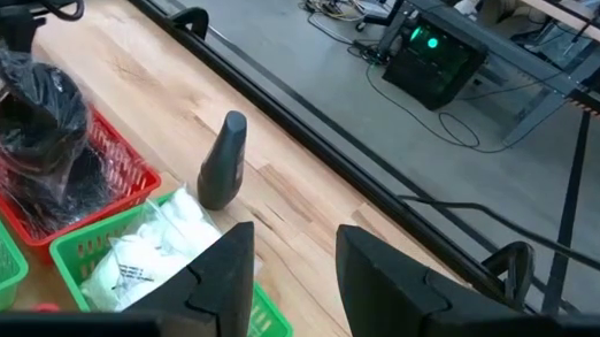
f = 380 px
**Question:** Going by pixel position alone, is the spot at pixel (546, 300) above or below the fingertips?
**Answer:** Below

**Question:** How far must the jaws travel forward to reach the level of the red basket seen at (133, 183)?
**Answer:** 20.8 cm

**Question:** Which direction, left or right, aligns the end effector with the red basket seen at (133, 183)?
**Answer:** Left

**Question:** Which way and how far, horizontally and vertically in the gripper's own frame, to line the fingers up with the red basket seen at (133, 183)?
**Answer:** 12.1 cm to the left, 6.9 cm down

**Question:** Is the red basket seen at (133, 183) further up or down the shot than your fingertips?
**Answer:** Up

